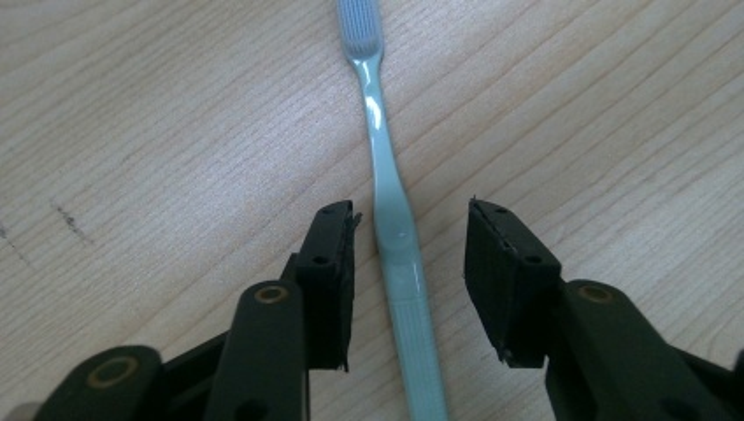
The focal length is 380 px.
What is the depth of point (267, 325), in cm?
6.2
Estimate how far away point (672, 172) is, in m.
0.12
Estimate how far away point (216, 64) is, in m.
0.12
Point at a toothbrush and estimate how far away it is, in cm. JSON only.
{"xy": [360, 23], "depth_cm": 11.2}
